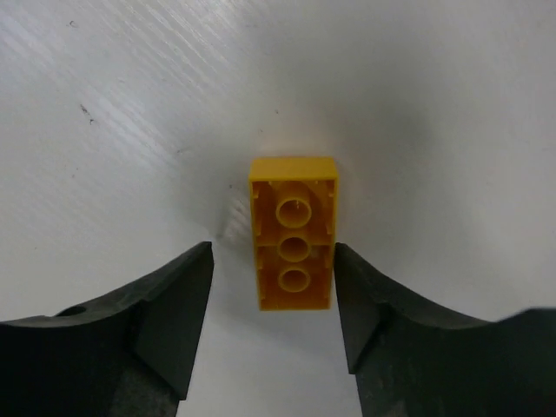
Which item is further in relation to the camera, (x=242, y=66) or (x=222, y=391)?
(x=222, y=391)

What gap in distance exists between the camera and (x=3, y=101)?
0.406ft

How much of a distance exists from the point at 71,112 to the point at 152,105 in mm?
31

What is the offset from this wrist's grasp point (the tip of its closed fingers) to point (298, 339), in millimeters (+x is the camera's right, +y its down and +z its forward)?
(13, 54, 38)

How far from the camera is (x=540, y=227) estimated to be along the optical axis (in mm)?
152

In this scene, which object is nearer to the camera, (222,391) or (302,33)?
(302,33)

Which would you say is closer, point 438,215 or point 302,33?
point 302,33

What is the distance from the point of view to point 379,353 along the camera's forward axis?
0.075 metres

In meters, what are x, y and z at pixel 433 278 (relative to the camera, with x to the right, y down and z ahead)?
(0.072, 0.035, 0.166)

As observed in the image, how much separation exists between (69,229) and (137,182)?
0.043m

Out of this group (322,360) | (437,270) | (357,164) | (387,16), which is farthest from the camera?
(322,360)

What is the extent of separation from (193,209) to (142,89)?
51mm

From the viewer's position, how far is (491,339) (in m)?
0.039

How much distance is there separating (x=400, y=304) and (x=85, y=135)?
0.126 metres

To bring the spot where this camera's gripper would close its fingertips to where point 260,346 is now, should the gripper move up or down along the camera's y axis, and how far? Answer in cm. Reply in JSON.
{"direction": "down", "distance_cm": 5.9}

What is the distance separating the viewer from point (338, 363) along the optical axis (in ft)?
0.647

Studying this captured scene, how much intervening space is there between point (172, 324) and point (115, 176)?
0.073 meters

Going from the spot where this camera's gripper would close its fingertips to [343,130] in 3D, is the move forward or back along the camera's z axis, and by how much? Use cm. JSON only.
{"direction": "back", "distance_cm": 1.9}

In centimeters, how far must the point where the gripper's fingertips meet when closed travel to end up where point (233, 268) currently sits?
2.5

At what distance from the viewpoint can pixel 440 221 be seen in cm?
15.0

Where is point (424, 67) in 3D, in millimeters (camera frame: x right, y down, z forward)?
(49, -49, 119)

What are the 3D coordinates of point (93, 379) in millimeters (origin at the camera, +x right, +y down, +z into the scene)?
(-35, 31, 61)

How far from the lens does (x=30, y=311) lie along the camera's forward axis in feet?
0.576

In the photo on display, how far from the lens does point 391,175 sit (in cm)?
13.9

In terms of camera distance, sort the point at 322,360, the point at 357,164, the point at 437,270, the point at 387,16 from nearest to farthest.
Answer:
the point at 387,16 < the point at 357,164 < the point at 437,270 < the point at 322,360

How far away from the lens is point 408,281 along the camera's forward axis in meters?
0.167
